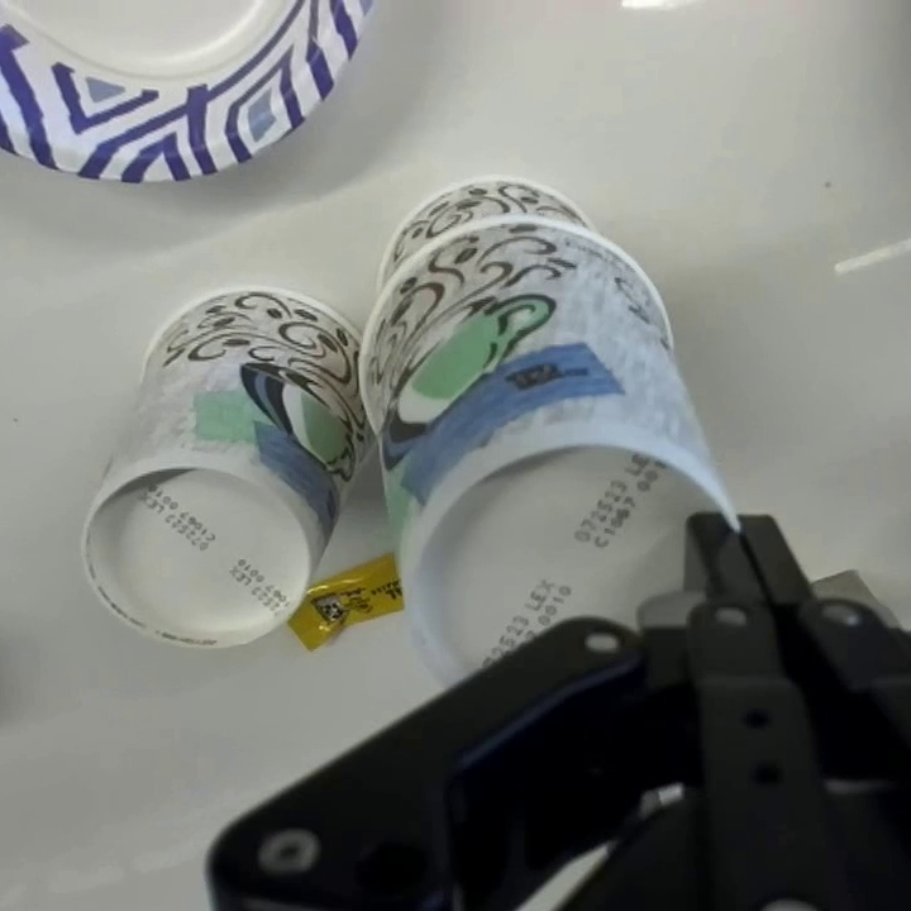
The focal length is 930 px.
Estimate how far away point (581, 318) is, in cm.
20.9
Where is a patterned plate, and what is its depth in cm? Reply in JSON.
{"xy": [128, 128], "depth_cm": 28.1}
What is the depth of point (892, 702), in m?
0.100
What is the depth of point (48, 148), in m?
0.271
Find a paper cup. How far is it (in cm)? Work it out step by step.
Pixel: (241, 451)
Edges: (129, 428), (337, 508)
Size in pixels = sqrt((337 - 129)^2 + (508 - 428)^2) = 223 px
True size ≈ 6.1 cm
Depth = focal length * true size / size in pixels = 930 * 6.1 / 223 = 25.4 cm
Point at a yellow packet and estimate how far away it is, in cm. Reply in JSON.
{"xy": [353, 596], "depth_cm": 39.1}
